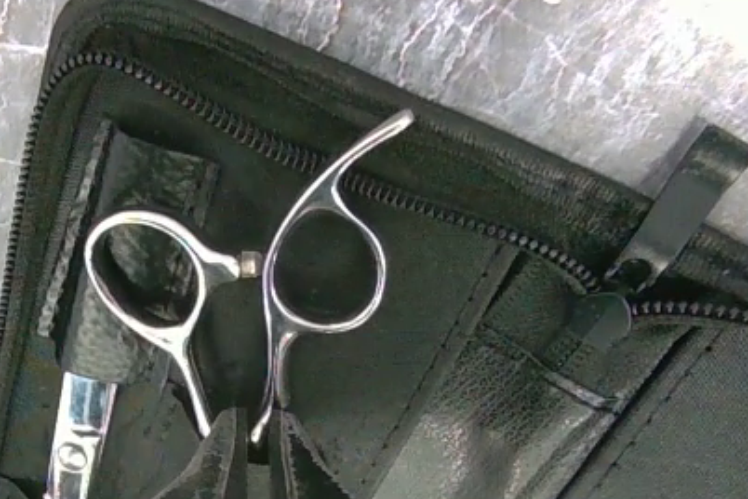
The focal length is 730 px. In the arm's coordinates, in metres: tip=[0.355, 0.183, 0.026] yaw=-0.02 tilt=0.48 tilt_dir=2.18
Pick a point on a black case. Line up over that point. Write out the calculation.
Black case: at (499, 429)
Spot straight below the gripper: (262, 423)
Offset right in the picture ≈ 0.047 m
Offset up in the picture ≈ 0.001 m
Picture right, in the arm's axes = (cos(yaw), sin(yaw)) = (cos(-0.02), sin(-0.02)) = (1.000, -0.020)
Picture up, in the arm's axes = (-sin(yaw), cos(yaw)) = (0.020, 1.000)
Move = offset right × picture right + offset up × picture up = 0.047 × (1.000, -0.020) + 0.001 × (0.020, 1.000) = (0.047, 0.000) m
New position = tip + move = (0.355, 0.183) + (0.047, 0.000) = (0.402, 0.183) m
Distance to move = √(0.047² + 0.000²) = 0.047 m
Lined up before moving (within 0.02 m)? 0.047 ≥ 0.02, so no
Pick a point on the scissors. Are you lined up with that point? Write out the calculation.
Scissors: at (213, 267)
Spot straight below the gripper: (262, 423)
Offset right in the picture ≈ -0.009 m
Offset up in the picture ≈ 0.034 m
Picture right, in the arm's axes = (cos(yaw), sin(yaw)) = (cos(-0.02), sin(-0.02)) = (1.000, -0.020)
Picture up, in the arm's axes = (-sin(yaw), cos(yaw)) = (0.020, 1.000)
Move = offset right × picture right + offset up × picture up = -0.009 × (1.000, -0.020) + 0.034 × (0.020, 1.000) = (-0.008, 0.034) m
New position = tip + move = (0.355, 0.183) + (-0.008, 0.034) = (0.347, 0.217) m
Distance to move = √((-0.008)² + 0.034²) = 0.035 m
Lined up (within 0.02 m)? 0.035 ≥ 0.02, so no
